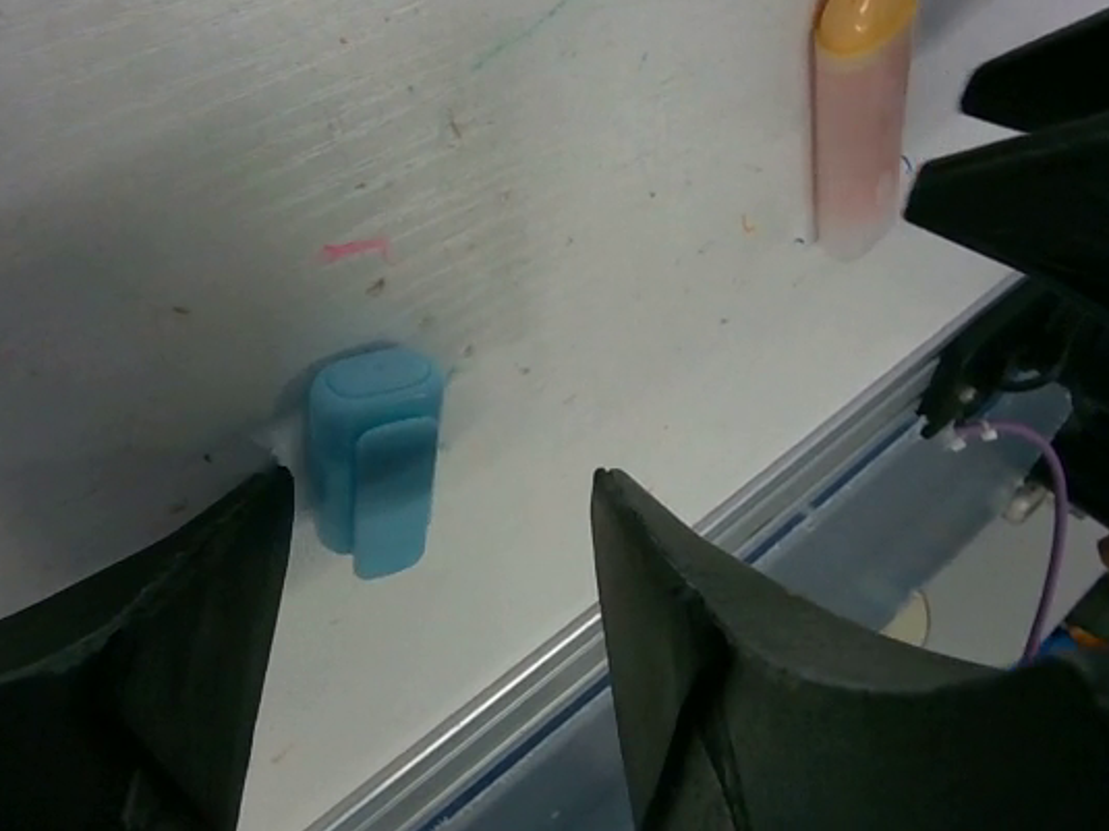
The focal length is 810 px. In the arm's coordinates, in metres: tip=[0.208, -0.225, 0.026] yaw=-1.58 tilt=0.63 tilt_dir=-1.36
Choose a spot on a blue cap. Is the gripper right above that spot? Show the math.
Blue cap: pixel (376, 403)
Spot straight below the gripper: (437, 460)
Offset right in the image ≈ -0.010 m
Offset up in the image ≈ 0.019 m
Image right, in the arm's axes = (cos(yaw), sin(yaw)) = (cos(-1.58), sin(-1.58)) = (-0.009, -1.000)
Image up, in the arm's axes = (-sin(yaw), cos(yaw)) = (1.000, -0.009)
Move = offset right × image right + offset up × image up = -0.010 × (-0.009, -1.000) + 0.019 × (1.000, -0.009) = (0.019, 0.010) m
New position = tip + move = (0.208, -0.225) + (0.019, 0.010) = (0.227, -0.215) m
Distance to move = √(0.019² + 0.010²) = 0.021 m
Lined up (within 0.02 m)? 0.021 ≥ 0.02, so no
